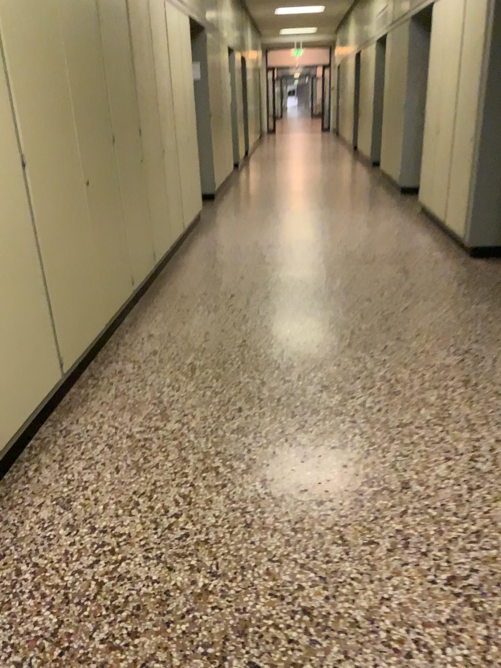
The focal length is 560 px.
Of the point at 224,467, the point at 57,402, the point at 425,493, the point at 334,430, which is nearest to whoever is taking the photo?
the point at 425,493

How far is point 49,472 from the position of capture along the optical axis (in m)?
2.24

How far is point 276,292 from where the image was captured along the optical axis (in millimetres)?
4238

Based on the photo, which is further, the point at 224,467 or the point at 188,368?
the point at 188,368

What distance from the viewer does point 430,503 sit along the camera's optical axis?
78.3 inches

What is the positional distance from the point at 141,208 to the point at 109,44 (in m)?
1.10

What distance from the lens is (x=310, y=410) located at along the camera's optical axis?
2639 millimetres

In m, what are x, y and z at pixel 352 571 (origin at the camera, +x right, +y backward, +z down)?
(0.32, -1.72, 0.75)

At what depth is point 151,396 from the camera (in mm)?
2805

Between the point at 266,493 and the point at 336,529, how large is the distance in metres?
0.31

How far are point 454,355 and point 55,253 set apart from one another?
7.13ft

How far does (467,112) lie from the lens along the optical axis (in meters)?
4.59

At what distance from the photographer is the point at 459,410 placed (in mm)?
2559

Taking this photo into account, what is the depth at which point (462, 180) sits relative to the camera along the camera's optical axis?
4.74 metres

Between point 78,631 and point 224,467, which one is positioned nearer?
point 78,631

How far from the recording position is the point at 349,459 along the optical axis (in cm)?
226

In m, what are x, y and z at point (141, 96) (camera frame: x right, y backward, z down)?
(-0.81, -4.16, -1.72)

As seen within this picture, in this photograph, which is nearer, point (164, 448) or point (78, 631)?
point (78, 631)

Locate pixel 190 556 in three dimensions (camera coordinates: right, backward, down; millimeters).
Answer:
(-190, -1798, 740)

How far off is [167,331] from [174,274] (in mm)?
1231

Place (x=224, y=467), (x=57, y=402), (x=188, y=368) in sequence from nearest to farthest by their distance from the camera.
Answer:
(x=224, y=467) → (x=57, y=402) → (x=188, y=368)

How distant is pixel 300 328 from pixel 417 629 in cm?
221

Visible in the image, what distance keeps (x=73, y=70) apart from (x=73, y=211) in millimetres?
728
